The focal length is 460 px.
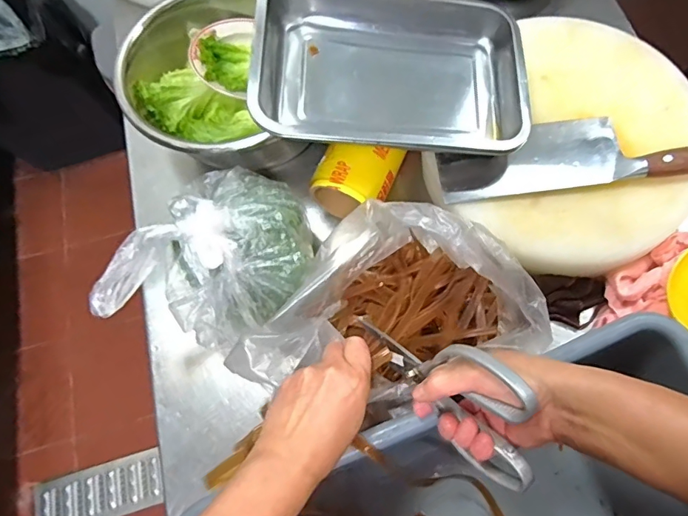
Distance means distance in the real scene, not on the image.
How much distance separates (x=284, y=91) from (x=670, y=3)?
130.8 centimetres

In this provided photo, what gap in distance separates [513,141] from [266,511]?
43.1cm

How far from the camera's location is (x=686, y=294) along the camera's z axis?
0.480 meters

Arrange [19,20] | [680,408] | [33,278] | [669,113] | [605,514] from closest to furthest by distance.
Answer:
[680,408]
[605,514]
[669,113]
[19,20]
[33,278]

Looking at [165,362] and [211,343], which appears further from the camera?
[165,362]

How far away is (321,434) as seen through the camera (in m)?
0.359

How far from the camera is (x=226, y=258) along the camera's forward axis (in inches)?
18.05

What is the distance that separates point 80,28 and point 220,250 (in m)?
1.258

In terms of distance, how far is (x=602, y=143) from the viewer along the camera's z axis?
527mm

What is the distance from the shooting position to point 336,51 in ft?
1.932

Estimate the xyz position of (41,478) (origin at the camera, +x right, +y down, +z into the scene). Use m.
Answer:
(-0.754, 0.568, 1.321)

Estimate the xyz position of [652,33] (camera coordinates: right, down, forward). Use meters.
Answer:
(0.986, -0.719, 1.346)

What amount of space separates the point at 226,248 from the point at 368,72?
0.991ft

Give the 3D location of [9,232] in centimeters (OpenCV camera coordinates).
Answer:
(-94.8, -6.9, 154.2)

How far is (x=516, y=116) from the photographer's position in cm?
51.2

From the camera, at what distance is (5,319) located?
1.424 m

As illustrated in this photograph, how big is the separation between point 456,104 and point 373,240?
246mm

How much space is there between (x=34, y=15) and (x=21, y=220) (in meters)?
0.632

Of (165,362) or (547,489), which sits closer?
(547,489)

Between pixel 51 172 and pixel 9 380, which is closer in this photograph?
pixel 9 380

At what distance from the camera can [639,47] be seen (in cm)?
57.1

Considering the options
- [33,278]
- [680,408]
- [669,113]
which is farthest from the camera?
[33,278]

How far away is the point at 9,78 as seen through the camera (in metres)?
1.275
